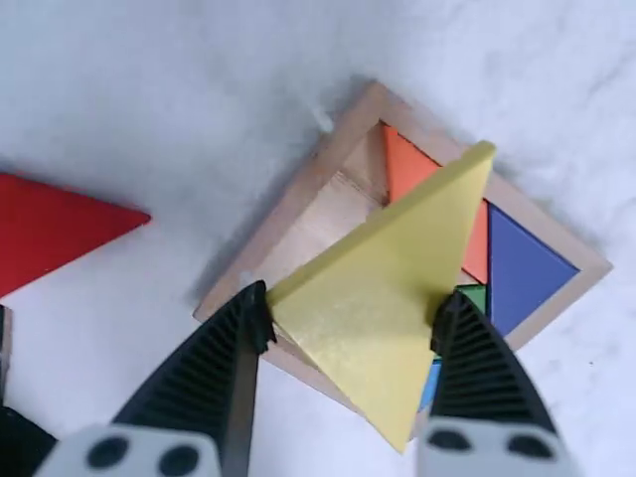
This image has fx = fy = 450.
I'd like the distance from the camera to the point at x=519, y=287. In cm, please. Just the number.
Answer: 18.2
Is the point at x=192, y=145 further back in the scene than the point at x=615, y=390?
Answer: no
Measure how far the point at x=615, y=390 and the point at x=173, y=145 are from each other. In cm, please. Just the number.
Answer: 22.9
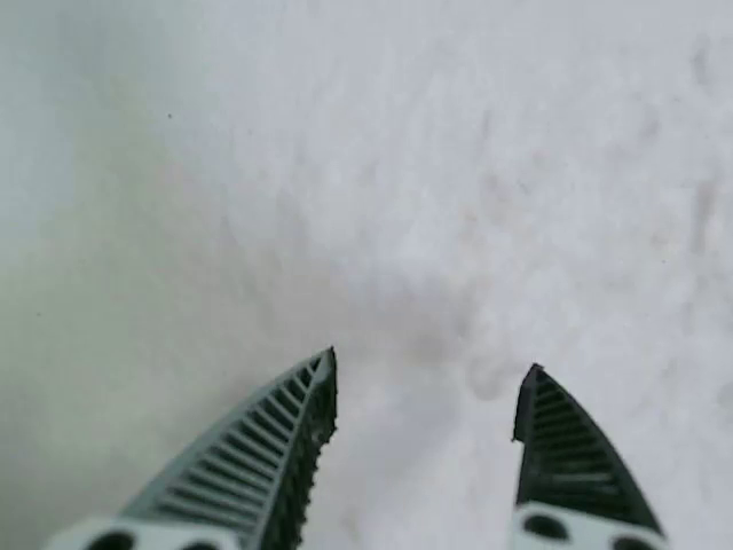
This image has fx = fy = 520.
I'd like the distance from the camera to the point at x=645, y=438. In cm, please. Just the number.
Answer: 13.5
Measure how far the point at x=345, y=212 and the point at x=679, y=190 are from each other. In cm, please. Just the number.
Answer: 8.6
